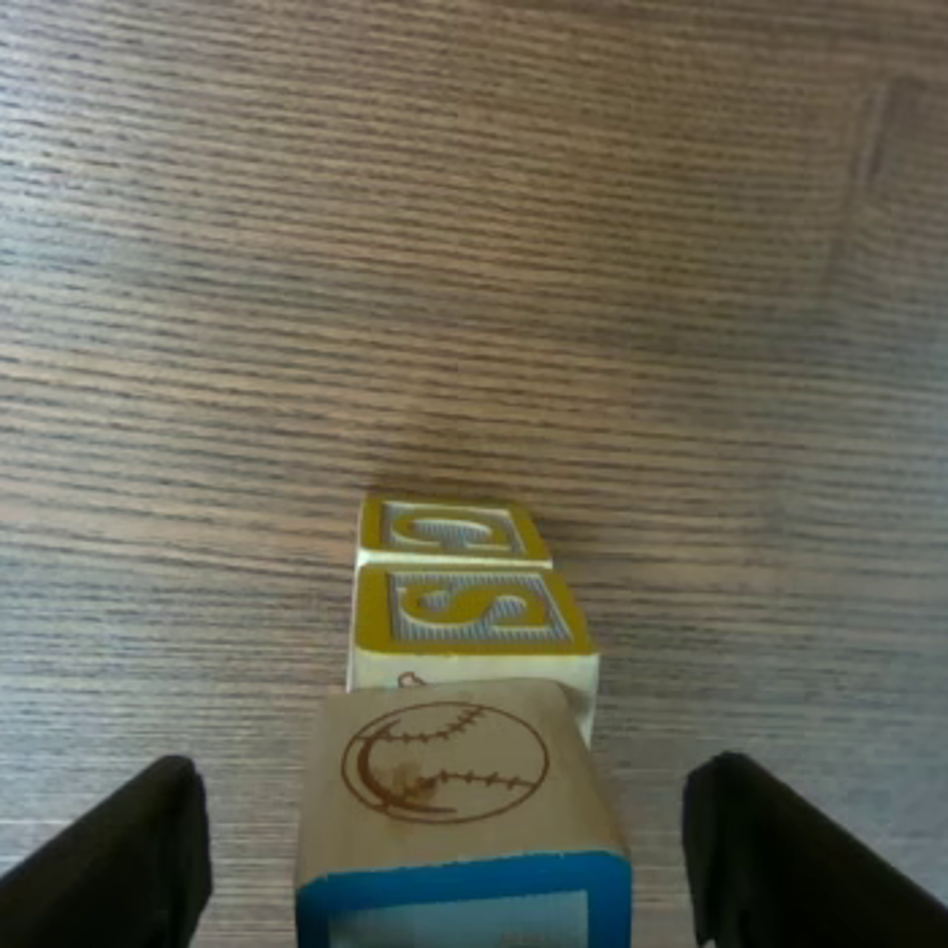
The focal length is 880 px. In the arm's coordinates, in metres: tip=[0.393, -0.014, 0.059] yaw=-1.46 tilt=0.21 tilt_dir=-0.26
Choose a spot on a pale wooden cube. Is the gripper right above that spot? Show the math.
Pale wooden cube: pixel (461, 862)
Spot straight below the gripper: (450, 801)
Error right in the picture ≈ 0.000 m
Error up in the picture ≈ 0.008 m, after correcting for the viewing angle (in raw pixels, the point is below the landing spot)
Picture right, in the arm's axes = (cos(yaw), sin(yaw)) = (cos(-1.46), sin(-1.46)) = (0.111, -0.994)
Picture up, in the arm's axes = (-sin(yaw), cos(yaw)) = (0.994, 0.111)
Move = error right × picture right + error up × picture up = 0.000 × (0.111, -0.994) + 0.008 × (0.994, 0.111) = (0.008, 0.001) m
New position = tip + move = (0.393, -0.014) + (0.008, 0.001) = (0.401, -0.013) m
Length of the move = √(0.008² + 0.001²) = 0.008 m
Lined up (within 0.02 m)? 0.008 < 0.02, so yes
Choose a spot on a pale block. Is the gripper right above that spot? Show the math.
Pale block: pixel (418, 529)
Spot straight below the gripper: (450, 801)
Error right in the picture ≈ -0.001 m
Error up in the picture ≈ 0.014 m
Picture right, in the arm's axes = (cos(yaw), sin(yaw)) = (cos(-1.46), sin(-1.46)) = (0.111, -0.994)
Picture up, in the arm's axes = (-sin(yaw), cos(yaw)) = (0.994, 0.111)
Move = error right × picture right + error up × picture up = -0.001 × (0.111, -0.994) + 0.014 × (0.994, 0.111) = (0.014, 0.003) m
New position = tip + move = (0.393, -0.014) + (0.014, 0.003) = (0.407, -0.011) m
Length of the move = √(0.014² + 0.003²) = 0.014 m
Lined up (within 0.02 m)? 0.014 < 0.02, so yes
